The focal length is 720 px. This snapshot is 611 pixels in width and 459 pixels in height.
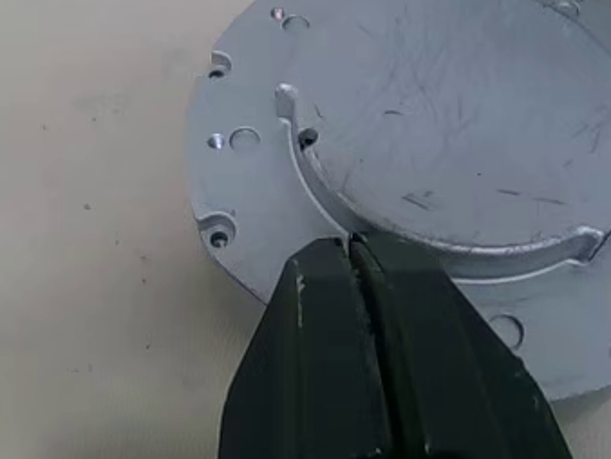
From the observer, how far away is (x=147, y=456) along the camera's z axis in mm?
124

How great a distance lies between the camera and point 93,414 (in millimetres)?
126

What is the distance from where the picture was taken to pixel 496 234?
10.6cm

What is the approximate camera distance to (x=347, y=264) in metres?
0.096

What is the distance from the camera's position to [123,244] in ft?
0.463

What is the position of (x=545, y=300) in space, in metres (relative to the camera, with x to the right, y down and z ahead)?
(0.035, 0.010, 0.107)

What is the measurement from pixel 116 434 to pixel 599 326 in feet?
0.264

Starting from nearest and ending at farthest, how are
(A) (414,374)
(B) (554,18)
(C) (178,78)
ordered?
1. (A) (414,374)
2. (B) (554,18)
3. (C) (178,78)

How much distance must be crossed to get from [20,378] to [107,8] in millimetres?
90

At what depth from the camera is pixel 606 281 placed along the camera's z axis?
0.109 m

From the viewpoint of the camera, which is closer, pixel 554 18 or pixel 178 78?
pixel 554 18

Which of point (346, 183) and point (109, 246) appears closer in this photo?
point (346, 183)

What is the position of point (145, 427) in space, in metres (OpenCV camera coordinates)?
(-0.028, 0.034, 0.126)

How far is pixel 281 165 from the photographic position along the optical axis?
11.6 centimetres

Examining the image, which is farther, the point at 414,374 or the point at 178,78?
the point at 178,78

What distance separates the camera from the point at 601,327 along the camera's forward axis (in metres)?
0.105

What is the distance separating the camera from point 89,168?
0.487 ft

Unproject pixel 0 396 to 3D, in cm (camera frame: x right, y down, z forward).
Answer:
(-5.4, 3.0, 12.7)

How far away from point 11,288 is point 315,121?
68 mm

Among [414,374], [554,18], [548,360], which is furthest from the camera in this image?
[554,18]

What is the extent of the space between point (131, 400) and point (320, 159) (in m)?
0.056

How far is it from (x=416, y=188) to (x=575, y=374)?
3.4 centimetres

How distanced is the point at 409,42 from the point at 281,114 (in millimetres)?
26
